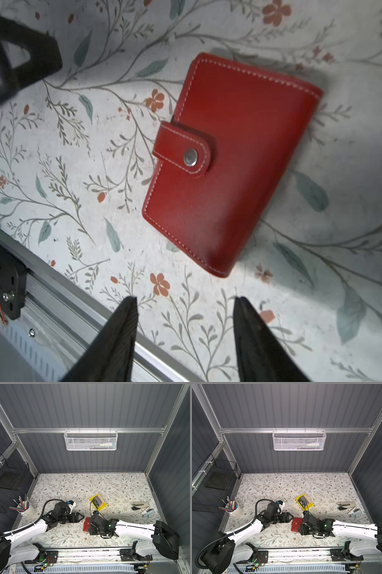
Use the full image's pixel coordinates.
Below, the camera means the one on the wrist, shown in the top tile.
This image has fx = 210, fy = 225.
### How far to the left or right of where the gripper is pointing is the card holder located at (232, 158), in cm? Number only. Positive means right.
2

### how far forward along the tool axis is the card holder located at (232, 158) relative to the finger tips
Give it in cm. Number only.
4

